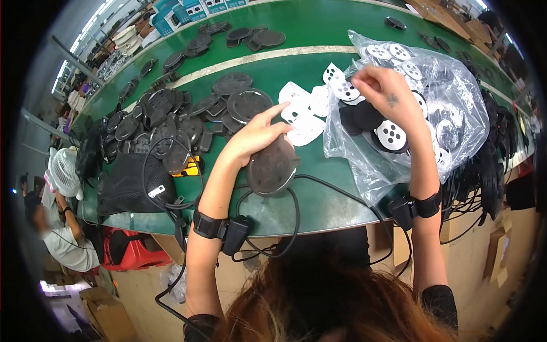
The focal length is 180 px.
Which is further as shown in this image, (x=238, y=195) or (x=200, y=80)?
(x=200, y=80)

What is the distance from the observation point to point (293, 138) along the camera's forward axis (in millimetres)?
309

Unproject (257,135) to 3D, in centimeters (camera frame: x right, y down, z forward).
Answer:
(-3.4, -5.3, 24.4)

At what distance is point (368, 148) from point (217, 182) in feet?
0.879

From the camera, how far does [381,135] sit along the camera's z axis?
0.282m

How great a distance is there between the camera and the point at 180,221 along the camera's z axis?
280 millimetres

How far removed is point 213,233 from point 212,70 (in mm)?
401

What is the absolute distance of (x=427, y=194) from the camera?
192mm

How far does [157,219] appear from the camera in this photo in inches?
12.48

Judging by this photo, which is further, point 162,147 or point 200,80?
point 200,80

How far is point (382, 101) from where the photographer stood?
18.7 cm

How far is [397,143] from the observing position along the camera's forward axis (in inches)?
10.75

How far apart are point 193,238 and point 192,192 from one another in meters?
0.119

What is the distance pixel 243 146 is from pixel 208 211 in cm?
11.0

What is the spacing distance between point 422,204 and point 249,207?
293mm

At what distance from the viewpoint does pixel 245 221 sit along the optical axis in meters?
0.266

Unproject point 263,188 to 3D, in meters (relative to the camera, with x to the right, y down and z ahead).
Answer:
(-0.026, 0.023, 0.261)

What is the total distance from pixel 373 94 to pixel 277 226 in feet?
0.838

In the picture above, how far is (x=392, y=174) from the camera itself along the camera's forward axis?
0.917 ft

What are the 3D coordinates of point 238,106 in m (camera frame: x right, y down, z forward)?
(-0.081, -0.125, 0.308)
